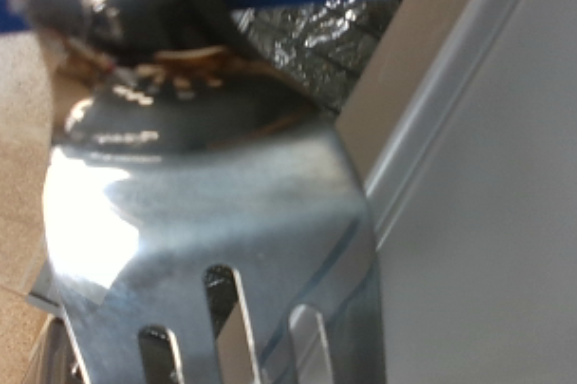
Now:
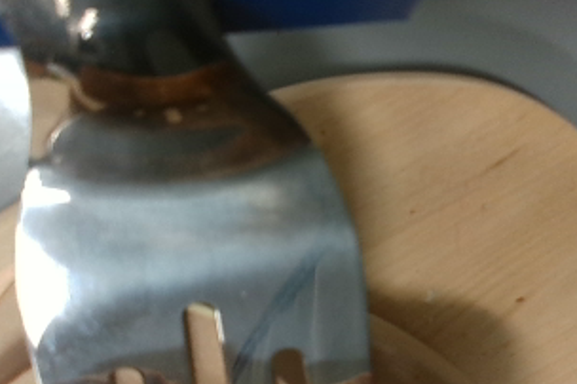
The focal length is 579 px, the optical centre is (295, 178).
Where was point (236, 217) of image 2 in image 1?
moved
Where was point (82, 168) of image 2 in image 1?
moved
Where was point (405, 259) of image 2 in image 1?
out of view
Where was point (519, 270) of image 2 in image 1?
out of view
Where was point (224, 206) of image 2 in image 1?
moved
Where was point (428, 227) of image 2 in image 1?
out of view
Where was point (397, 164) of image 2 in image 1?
out of view
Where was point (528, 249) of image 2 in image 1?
out of view
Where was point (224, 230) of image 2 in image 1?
moved
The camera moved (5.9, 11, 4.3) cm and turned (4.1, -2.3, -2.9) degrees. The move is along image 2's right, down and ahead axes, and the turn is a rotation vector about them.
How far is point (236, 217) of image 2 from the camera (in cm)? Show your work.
Match in image 1: it moved, so can't triangulate
Estimated depth ≈ 8.1 cm
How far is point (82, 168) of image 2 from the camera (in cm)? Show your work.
Match in image 1: it moved, so can't triangulate
Estimated depth ≈ 7.9 cm
